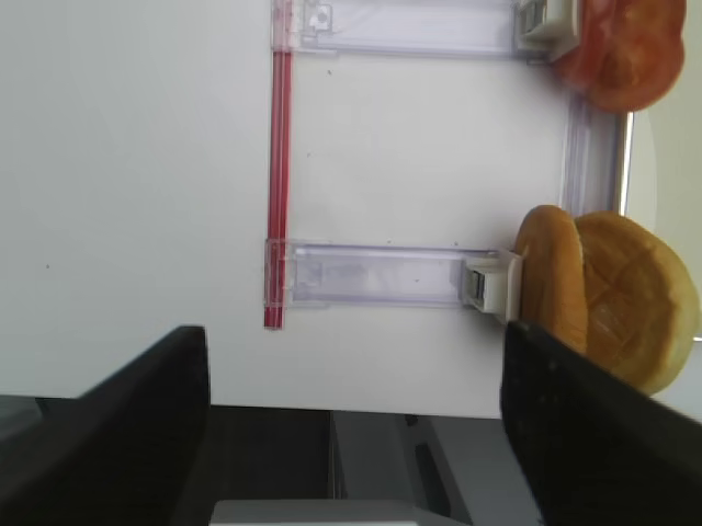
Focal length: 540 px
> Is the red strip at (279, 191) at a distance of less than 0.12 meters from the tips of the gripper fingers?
no
